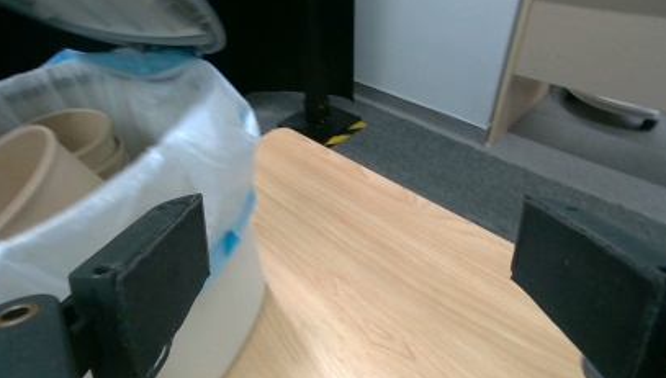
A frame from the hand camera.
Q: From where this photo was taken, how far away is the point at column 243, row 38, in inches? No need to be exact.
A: 67 inches
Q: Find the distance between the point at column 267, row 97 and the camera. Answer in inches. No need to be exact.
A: 77 inches
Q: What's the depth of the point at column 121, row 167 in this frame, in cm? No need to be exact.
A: 28 centimetres
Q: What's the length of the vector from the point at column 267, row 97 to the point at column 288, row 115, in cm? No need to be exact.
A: 25 centimetres
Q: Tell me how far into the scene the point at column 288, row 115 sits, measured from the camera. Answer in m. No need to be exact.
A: 1.79 metres
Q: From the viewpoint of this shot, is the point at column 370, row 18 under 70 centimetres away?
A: no
